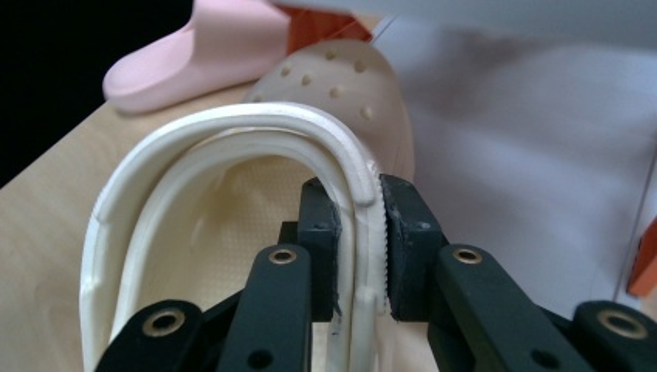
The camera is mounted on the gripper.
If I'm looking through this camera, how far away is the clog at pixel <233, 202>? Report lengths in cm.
15.1 centimeters
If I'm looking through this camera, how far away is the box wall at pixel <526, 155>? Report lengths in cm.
22.2 centimeters
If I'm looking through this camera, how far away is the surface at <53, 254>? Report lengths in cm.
27.5 centimeters
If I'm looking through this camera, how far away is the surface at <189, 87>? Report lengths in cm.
33.1 centimeters
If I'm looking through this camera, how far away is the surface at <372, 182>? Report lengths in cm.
8.8 centimeters
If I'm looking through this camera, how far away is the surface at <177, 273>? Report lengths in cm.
13.4 centimeters
